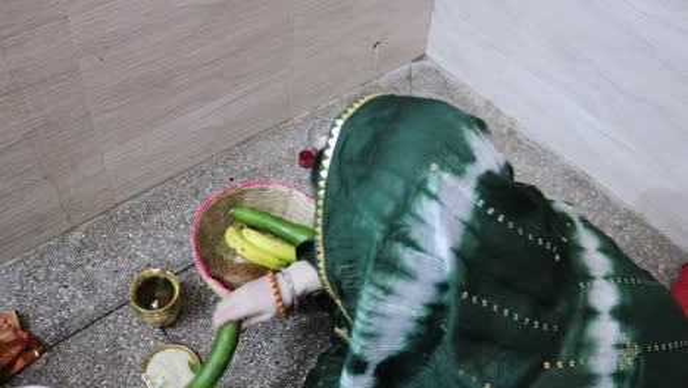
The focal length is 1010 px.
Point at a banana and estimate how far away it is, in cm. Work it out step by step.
Position in the image: (250, 250)
Opposite edges: (225, 232), (280, 268)
Size in pixels = √((280 - 225)² + (268 - 232)²) = 66 px
True size ≈ 13.2 cm
Distance from the camera = focal length × true size / size in pixels = 1010 × 13.2 / 66 = 202.0 cm
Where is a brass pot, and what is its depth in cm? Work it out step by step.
Position in the image: (156, 296)
Opposite edges: (147, 269), (165, 325)
Size in pixels = √((165 - 147)² + (325 - 269)²) = 59 px
True size ≈ 12.3 cm
Distance from the camera = focal length × true size / size in pixels = 1010 × 12.3 / 59 = 210.6 cm
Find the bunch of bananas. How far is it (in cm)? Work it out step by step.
Position in the image: (260, 247)
Opposite edges: (225, 234), (294, 260)
Size in pixels = √((294 - 225)² + (260 - 234)²) = 74 px
True size ≈ 15.1 cm
Distance from the camera = focal length × true size / size in pixels = 1010 × 15.1 / 74 = 206.1 cm
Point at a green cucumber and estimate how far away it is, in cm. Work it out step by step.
Position in the image: (272, 224)
Opposite edges: (230, 209), (312, 237)
Size in pixels = √((312 - 230)² + (237 - 209)²) = 87 px
True size ≈ 17.7 cm
Distance from the camera = focal length × true size / size in pixels = 1010 × 17.7 / 87 = 205.5 cm
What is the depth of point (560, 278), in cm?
160.4
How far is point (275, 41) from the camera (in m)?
2.315
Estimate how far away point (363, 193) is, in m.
1.572
